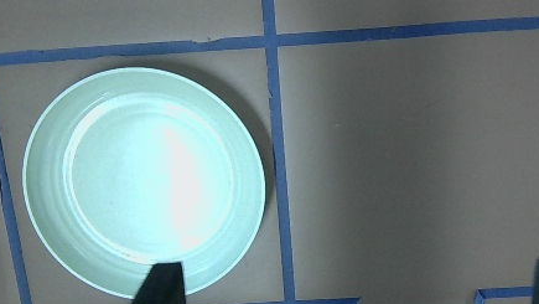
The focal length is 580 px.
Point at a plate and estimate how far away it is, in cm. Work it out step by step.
Location: (141, 166)
Edges: (24, 189), (263, 174)
Size in pixels = √((263 - 24)² + (189 - 174)²) = 239 px
Physical size ≈ 19.6 cm
Distance = focal length · physical size / size in pixels = 580 · 19.6 / 239 = 47.6 cm
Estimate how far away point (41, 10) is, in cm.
46.1
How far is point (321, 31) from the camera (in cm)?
46.5
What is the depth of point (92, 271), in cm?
49.6
